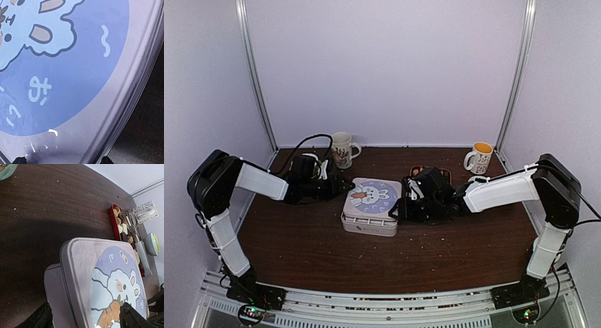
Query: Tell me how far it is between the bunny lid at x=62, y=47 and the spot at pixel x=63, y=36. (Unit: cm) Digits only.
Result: 0.7
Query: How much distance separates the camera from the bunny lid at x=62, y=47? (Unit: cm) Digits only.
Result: 9.3
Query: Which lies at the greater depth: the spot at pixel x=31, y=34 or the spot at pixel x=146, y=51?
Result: spot at pixel x=31, y=34
